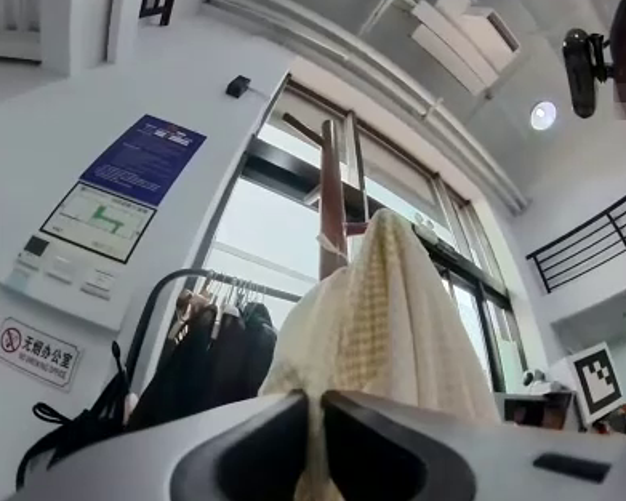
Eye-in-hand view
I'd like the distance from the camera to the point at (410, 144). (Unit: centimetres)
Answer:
Estimated at 334.4 cm.
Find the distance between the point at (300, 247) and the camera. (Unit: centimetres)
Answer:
144.3 cm.
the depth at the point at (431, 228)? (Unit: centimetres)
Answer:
Around 217.6 cm.
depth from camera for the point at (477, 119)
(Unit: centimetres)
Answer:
About 345.9 cm from the camera.
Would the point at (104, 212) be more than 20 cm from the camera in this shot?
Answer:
yes
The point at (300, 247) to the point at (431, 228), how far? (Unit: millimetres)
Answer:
Approximately 1423 mm.
